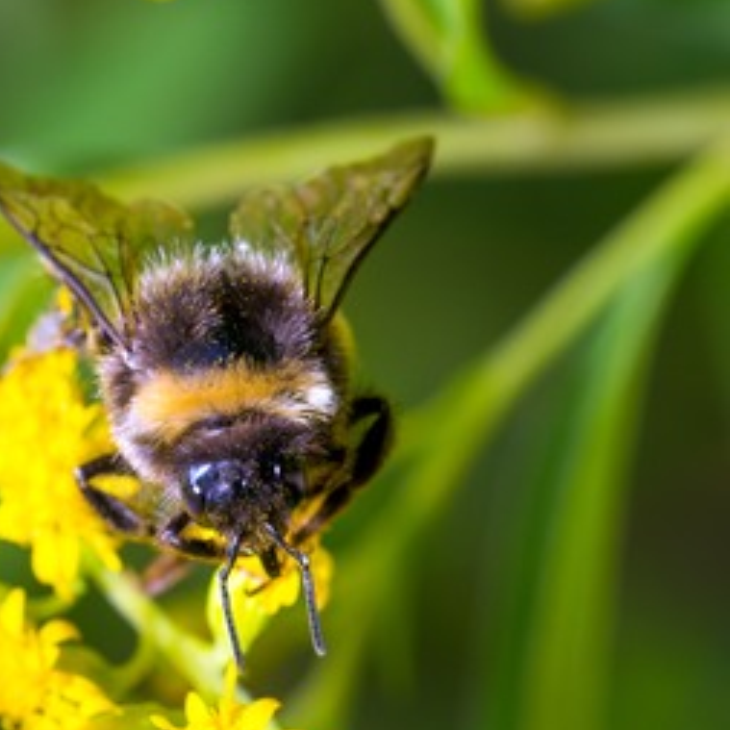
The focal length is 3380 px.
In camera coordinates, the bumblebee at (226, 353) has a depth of 0.073 metres.
